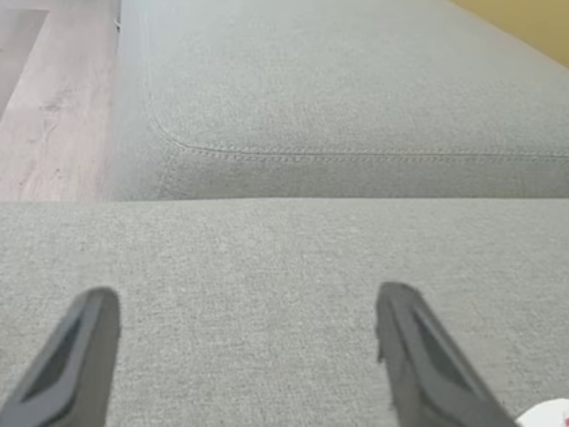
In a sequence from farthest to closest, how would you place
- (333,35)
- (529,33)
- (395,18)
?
1. (529,33)
2. (395,18)
3. (333,35)

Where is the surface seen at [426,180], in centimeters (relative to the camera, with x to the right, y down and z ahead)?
(12.7, -2.9, 60.6)

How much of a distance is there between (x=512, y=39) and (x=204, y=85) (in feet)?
1.690

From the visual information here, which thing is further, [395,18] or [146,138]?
[395,18]

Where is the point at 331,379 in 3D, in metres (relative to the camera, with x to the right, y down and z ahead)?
(0.019, 0.067, 0.267)

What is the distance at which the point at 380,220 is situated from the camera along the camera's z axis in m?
0.402

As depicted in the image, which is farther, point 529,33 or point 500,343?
point 529,33

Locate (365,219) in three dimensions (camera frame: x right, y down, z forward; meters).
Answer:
(0.048, 0.004, 0.401)

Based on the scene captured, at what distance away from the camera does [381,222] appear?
39.8cm

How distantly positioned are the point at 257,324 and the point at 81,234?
0.126 meters

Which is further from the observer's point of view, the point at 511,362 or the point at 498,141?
the point at 498,141

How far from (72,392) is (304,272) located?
10.29 inches

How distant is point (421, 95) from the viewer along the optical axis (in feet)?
2.190

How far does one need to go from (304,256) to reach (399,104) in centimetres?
33.4

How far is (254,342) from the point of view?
28.3 cm

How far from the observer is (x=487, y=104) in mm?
673

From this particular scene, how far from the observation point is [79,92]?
1.576 metres

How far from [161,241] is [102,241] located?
0.032 metres

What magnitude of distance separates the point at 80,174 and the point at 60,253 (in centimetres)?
90.1

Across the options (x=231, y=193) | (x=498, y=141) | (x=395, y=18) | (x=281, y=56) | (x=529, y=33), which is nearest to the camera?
(x=231, y=193)

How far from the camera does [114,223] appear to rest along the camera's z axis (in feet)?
1.234

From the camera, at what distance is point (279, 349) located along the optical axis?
0.916 feet

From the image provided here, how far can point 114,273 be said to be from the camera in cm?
32.2
